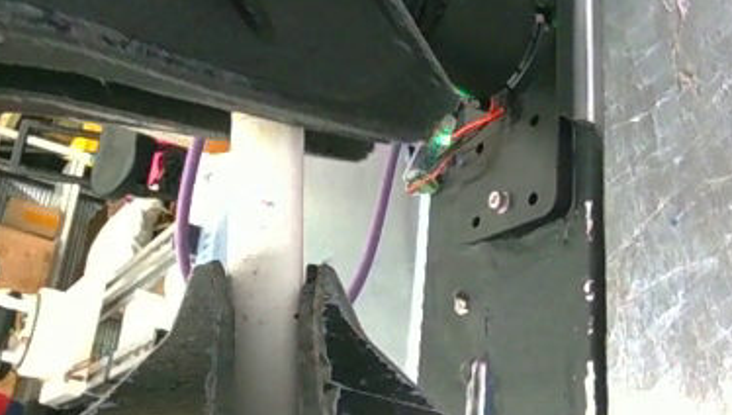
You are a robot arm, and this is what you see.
Prompt: Distance of the surface at (x=695, y=75) from the lens, in millimeters? A rough figure will do. Write numbers in words.
Response: Three hundred forty millimetres

Prompt: Estimate how far from the lens the surface at (x=136, y=171) is. Give it in millimeters. A rough figure will do. Write numbers in words.
Response: Two thousand three hundred fifty-one millimetres

Prompt: How far off is the surface at (x=323, y=126) from whoever took this picture, in millimeters? A rough figure will do. Write numbers in words.
Response: One hundred thirty-five millimetres

Prompt: How far away from the viewer does the surface at (x=253, y=343) sit, in millimeters? A rough figure will do. Write numbers in words.
Response: One hundred four millimetres

